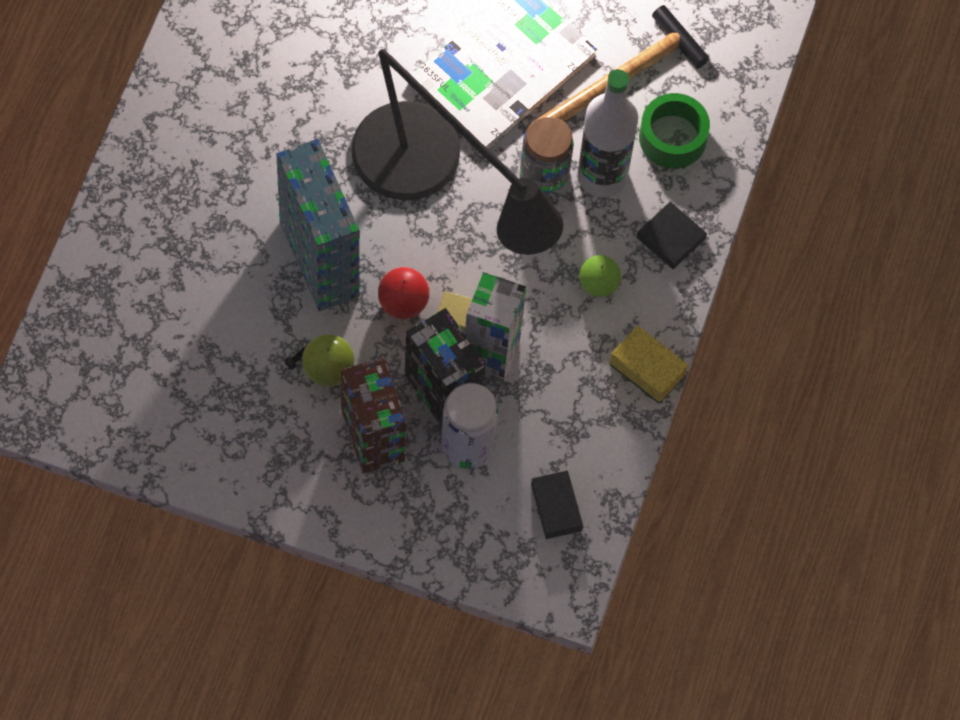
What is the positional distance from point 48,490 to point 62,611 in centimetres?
21.7

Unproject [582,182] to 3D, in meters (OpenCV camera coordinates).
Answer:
(0.153, -0.264, 4.687)

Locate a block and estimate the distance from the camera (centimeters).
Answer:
(556, 504), 447.0 centimeters

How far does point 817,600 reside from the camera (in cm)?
528.1

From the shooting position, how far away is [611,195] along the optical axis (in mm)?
4694

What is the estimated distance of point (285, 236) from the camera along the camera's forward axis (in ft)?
15.257

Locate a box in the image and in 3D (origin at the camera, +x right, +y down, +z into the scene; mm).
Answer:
[496,323], at (23, -51, 4392)

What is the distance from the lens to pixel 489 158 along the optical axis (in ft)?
14.461

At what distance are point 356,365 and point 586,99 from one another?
61.2 cm

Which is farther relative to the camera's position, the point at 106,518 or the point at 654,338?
the point at 106,518

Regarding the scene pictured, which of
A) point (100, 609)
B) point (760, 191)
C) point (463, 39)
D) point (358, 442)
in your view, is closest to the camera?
point (358, 442)

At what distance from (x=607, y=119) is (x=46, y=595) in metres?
1.375

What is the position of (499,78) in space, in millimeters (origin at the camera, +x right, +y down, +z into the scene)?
(29, -424, 4743)

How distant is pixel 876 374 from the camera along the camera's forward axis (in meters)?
5.449

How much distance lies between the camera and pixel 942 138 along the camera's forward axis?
18.494 ft

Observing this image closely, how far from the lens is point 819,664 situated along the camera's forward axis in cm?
523.6

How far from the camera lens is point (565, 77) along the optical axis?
4.755 meters

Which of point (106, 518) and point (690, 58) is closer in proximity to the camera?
point (690, 58)

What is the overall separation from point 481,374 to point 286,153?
1.367 ft
